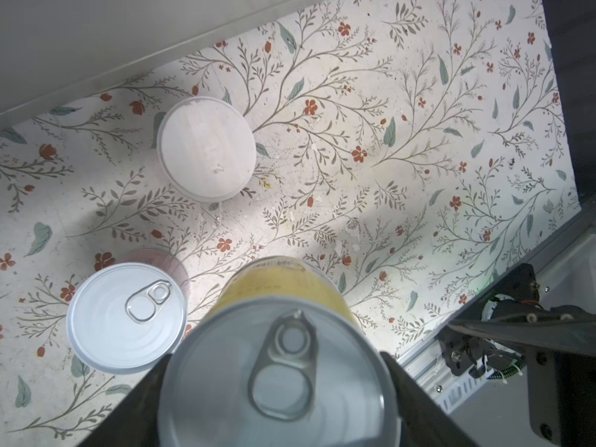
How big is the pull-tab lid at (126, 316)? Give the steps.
True size ≈ 7.4 cm
Edges: (126, 262), (126, 373)
Size in pixels = 373 − 262 = 111 px
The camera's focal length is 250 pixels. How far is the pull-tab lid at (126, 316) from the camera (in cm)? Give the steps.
Depth = focal length × true size / size in pixels = 250 × 7.4 / 111 = 16.7 cm
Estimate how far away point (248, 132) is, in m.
0.180
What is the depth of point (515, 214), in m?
0.378
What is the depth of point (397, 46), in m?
0.296
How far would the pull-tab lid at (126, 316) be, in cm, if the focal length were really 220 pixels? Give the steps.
Depth = focal length × true size / size in pixels = 220 × 7.4 / 111 = 14.7 cm
